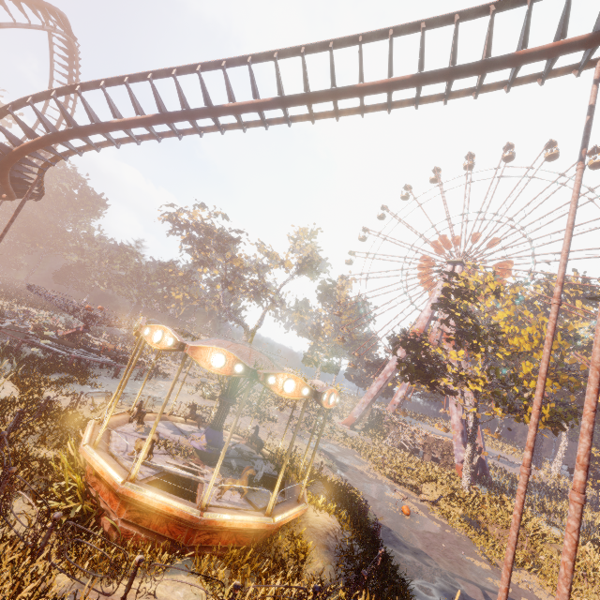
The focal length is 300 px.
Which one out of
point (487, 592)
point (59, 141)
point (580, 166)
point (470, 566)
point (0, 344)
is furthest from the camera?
point (0, 344)

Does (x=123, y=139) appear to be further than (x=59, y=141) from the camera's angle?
Yes

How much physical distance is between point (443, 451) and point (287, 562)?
33481mm

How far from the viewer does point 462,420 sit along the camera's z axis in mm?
33438

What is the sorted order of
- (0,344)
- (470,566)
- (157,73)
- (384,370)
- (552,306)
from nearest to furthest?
(552,306) → (157,73) → (470,566) → (0,344) → (384,370)

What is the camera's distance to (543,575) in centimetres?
1550

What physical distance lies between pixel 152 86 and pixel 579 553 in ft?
107

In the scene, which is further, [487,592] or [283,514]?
[487,592]

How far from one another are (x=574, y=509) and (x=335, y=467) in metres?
19.5

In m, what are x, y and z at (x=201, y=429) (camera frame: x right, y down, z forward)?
(-4.50, 5.90, 13.64)

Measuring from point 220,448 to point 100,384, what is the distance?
1329 cm

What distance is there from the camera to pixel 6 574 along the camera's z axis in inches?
224

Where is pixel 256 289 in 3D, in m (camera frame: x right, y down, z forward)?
(-8.28, -2.05, 57.00)

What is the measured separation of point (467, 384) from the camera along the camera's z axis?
863 inches

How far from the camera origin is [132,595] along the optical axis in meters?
5.82

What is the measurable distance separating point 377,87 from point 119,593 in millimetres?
14233

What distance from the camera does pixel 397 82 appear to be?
30.4 feet

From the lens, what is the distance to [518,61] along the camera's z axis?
845 cm

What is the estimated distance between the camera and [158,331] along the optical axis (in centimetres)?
848

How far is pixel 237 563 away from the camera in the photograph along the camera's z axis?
748 centimetres

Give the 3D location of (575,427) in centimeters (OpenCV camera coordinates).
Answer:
(6799, 3162, 7412)

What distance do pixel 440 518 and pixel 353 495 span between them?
320 inches

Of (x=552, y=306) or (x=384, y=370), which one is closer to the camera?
(x=552, y=306)
